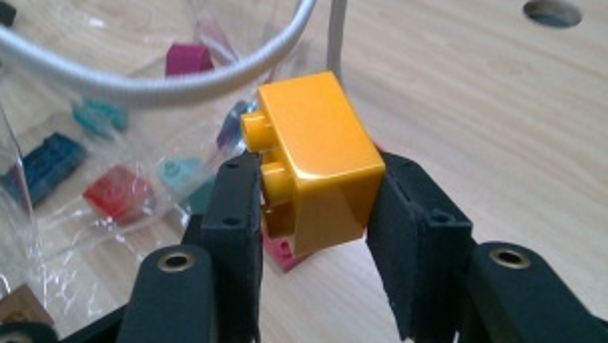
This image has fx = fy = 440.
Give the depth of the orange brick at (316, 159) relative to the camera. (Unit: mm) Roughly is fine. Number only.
91
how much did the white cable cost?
the photo doesn't show what the cable cost, so i can't tell.
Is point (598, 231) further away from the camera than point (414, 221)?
Yes
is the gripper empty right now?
no, it's holding something
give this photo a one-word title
grasped
